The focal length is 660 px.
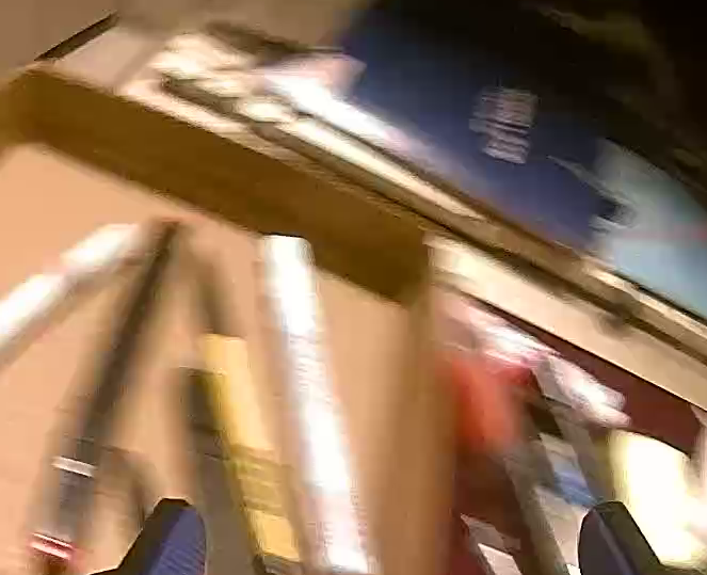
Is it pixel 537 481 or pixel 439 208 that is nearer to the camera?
pixel 537 481

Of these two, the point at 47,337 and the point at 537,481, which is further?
the point at 537,481

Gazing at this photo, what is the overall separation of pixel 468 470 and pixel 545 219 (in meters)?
0.146

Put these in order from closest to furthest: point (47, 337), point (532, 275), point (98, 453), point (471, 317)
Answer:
point (98, 453), point (47, 337), point (471, 317), point (532, 275)

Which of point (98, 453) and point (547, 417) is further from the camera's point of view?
point (547, 417)

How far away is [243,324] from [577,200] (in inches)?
7.95

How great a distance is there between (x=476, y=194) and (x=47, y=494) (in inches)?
9.45

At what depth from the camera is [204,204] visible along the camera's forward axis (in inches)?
11.24

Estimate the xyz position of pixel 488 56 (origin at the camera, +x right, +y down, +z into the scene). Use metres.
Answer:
(0.085, -0.151, 0.400)

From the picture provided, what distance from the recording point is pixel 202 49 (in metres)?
0.328

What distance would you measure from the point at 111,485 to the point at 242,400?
0.182 ft

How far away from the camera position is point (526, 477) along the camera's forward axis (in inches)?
9.74

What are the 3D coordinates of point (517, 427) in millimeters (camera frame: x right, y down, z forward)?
(67, 57, 259)

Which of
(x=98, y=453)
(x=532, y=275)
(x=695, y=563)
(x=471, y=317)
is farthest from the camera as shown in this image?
(x=532, y=275)

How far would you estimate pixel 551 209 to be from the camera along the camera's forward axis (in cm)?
33.7

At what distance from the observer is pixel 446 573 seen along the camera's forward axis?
21.7 centimetres

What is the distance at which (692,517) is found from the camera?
26.1 cm

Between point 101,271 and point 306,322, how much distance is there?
0.081 m

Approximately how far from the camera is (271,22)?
0.328m

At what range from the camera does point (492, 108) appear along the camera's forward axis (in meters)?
0.367

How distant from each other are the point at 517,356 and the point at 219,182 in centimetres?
15.5

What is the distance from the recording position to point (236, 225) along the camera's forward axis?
0.290 metres

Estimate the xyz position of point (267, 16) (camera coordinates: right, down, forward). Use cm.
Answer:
(-4.7, -14.3, 32.4)
